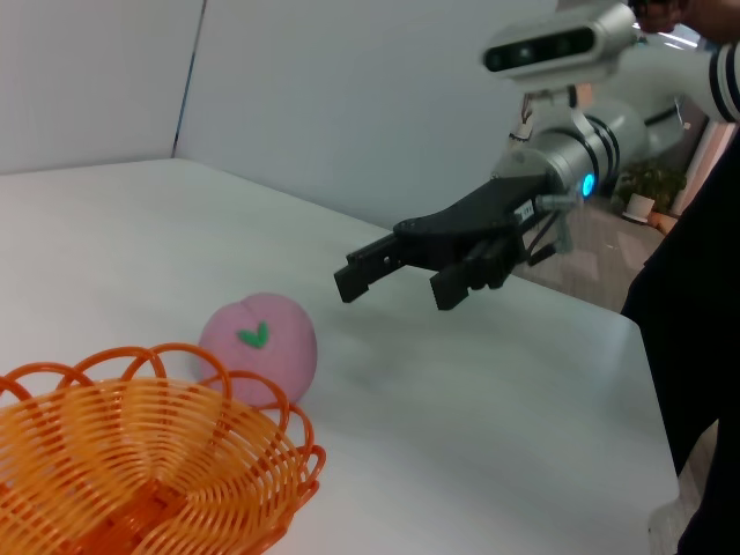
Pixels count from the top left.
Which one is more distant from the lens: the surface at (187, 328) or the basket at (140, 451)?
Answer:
The more distant is the surface at (187, 328).
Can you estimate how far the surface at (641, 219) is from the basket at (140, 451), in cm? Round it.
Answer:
It's about 461 cm.
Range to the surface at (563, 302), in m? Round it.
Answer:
About 0.69 m from the camera.
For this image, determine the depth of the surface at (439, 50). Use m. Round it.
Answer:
Maybe 0.71 m.
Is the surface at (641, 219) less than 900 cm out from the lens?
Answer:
yes
